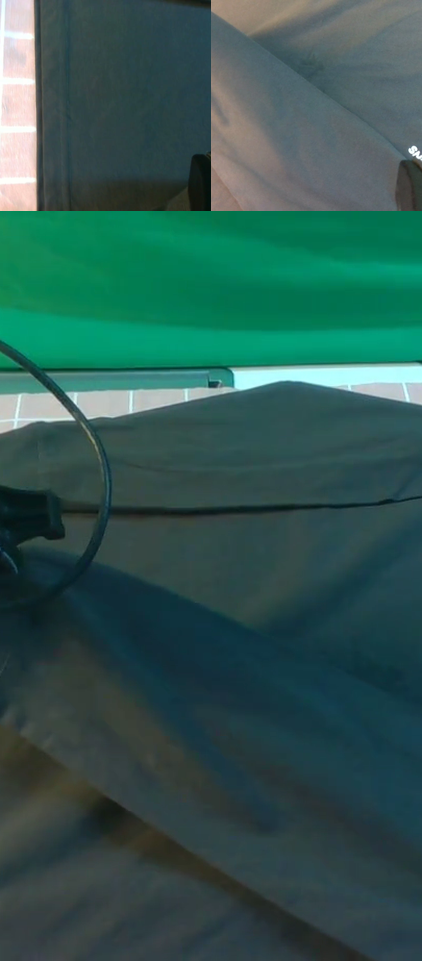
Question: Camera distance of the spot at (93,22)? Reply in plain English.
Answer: From the viewpoint of this photo, the spot at (93,22) is 23.7 cm away.

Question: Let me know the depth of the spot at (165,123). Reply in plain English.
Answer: The range from the camera to the spot at (165,123) is 22.8 cm.

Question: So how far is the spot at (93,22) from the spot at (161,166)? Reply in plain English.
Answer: Taking depth into account, the spot at (93,22) and the spot at (161,166) are 13.9 cm apart.

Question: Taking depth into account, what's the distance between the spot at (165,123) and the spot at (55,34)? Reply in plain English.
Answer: Straight-line distance, the spot at (165,123) to the spot at (55,34): 12.2 cm.

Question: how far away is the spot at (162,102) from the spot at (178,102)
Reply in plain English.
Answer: Taking depth into account, the spot at (178,102) and the spot at (162,102) are 1.5 cm apart.

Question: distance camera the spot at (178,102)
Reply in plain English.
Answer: The depth of the spot at (178,102) is 23.2 cm.

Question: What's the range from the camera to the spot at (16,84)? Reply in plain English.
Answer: The spot at (16,84) sits 22.0 cm from the camera.

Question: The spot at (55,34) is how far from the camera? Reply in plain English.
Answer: The z-distance from the camera to the spot at (55,34) is 23.1 cm.

